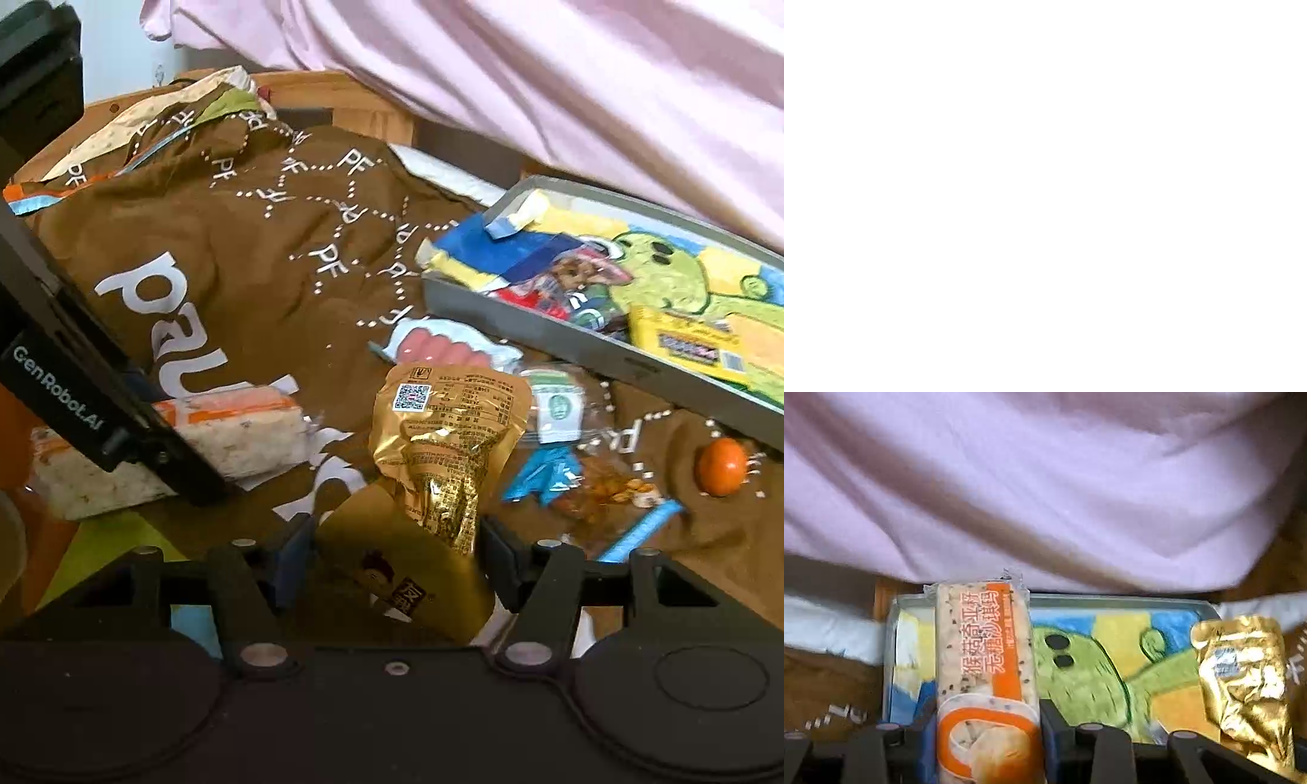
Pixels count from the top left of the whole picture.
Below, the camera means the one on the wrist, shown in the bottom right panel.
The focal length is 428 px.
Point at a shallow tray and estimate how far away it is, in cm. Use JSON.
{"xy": [1101, 603], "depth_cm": 43.6}
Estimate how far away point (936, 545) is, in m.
0.368
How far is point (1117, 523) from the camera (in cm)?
40.9
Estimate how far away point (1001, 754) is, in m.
0.126
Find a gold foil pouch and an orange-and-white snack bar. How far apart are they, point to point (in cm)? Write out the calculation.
Gold foil pouch: pixel (1244, 689), depth ≈ 16.6 cm
Orange-and-white snack bar: pixel (983, 667), depth ≈ 14.3 cm
Gap in the image plane ≈ 11.8 cm
Depth gap = 16.6 − 14.3 = 2.3 cm
Straight-line distance = √(gap in the image plane² + depth gap²) = √(11.8² + 2.3²) = 12.0 cm
